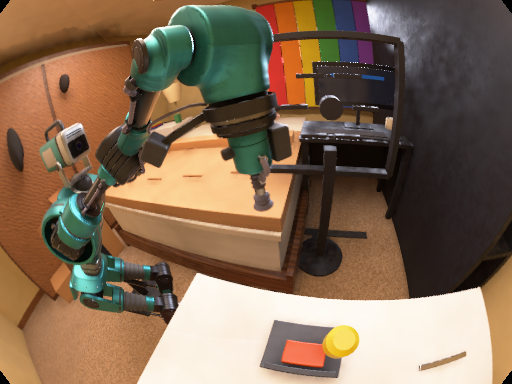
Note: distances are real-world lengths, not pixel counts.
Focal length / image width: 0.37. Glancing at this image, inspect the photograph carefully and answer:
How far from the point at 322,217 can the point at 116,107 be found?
2609mm

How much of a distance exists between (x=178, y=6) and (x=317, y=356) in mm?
3429

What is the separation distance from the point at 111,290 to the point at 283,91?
2781 millimetres

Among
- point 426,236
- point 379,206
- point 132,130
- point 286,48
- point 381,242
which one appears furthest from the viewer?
point 286,48

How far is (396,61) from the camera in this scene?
0.483m

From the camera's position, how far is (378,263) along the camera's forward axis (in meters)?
1.124

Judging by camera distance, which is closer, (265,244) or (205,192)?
(265,244)

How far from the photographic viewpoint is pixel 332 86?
1.266 m

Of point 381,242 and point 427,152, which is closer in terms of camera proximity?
point 427,152

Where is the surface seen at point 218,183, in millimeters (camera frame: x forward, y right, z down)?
(1082, -219, -50)

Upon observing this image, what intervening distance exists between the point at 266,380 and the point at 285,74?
284.6 centimetres

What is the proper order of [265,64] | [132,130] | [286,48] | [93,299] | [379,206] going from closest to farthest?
[265,64] < [132,130] < [93,299] < [379,206] < [286,48]

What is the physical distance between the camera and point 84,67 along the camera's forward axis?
116.2 centimetres

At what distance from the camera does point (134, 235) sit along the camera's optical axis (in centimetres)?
144.5

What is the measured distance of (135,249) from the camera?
159.2 cm

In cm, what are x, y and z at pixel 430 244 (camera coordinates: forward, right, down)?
(74.0, 103.2, 31.1)

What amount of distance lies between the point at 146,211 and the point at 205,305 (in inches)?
35.48

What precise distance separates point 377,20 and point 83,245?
8.755 feet

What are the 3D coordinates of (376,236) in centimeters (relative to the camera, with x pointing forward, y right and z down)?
(132.6, 101.3, 37.4)

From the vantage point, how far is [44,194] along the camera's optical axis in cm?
101.2

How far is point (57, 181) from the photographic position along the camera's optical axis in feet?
3.813

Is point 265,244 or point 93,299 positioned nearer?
point 93,299

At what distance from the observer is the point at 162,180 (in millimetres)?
1249
